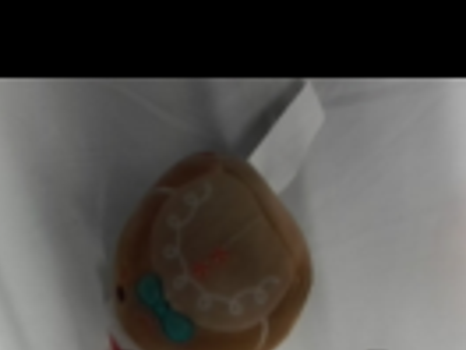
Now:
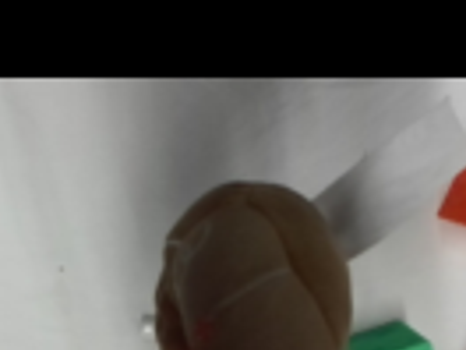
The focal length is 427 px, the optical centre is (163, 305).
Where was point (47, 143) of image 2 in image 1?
out of view
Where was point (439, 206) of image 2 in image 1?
out of view
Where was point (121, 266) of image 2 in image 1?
out of view
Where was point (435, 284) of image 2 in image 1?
out of view
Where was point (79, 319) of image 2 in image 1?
out of view
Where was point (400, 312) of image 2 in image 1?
out of view
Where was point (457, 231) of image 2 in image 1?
out of view
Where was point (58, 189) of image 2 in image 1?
out of view
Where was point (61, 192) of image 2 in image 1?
out of view
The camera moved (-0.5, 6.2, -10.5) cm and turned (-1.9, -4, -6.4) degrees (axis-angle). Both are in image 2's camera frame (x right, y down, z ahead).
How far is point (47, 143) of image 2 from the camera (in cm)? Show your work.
Same point in image 1: out of view, so can't triangulate
Estimated depth ≈ 35.9 cm
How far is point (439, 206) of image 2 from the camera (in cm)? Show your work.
Same point in image 1: out of view, so can't triangulate
Estimated depth ≈ 35.4 cm
